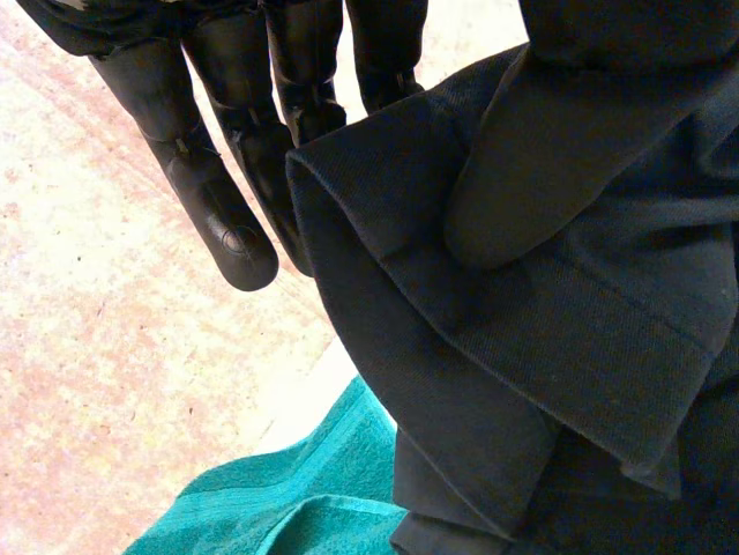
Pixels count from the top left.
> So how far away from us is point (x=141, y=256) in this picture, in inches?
Approx. 22.2 inches
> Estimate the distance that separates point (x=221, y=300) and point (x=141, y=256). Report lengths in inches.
Approx. 4.4 inches
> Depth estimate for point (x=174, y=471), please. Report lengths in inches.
Approx. 22.3 inches
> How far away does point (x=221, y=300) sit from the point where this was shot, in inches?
Approx. 23.5 inches
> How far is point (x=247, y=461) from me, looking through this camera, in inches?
Approx. 17.7 inches
